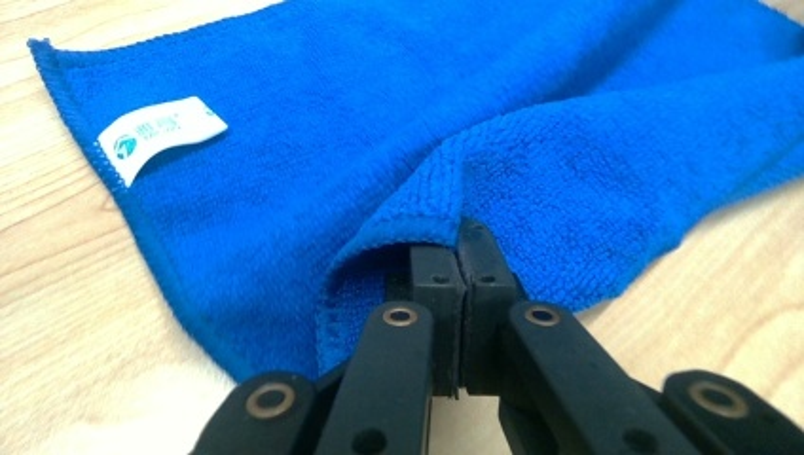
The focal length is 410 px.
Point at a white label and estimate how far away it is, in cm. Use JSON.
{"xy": [162, 133], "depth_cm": 13.1}
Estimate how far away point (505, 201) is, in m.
0.106
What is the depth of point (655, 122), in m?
0.127
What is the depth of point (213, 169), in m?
0.129
